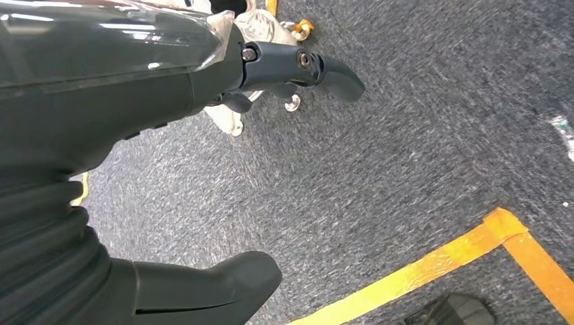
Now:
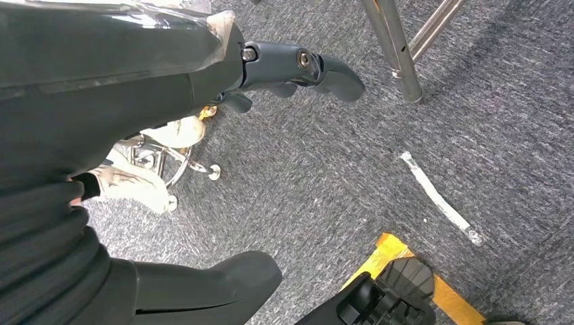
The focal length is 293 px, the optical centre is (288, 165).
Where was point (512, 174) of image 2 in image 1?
out of view
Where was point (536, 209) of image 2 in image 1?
out of view
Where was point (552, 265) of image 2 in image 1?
out of view
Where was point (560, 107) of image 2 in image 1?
out of view
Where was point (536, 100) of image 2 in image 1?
out of view
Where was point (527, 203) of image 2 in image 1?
out of view
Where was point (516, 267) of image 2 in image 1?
out of view
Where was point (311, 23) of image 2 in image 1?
out of view
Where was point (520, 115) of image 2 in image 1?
out of view
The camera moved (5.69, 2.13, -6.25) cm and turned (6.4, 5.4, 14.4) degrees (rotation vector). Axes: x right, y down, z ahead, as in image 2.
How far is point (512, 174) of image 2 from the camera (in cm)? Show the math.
Same point in image 1: out of view, so can't triangulate
Depth by eye ~ 46.0 cm
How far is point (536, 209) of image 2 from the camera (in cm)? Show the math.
Same point in image 1: out of view, so can't triangulate
Depth by eye ~ 43.7 cm
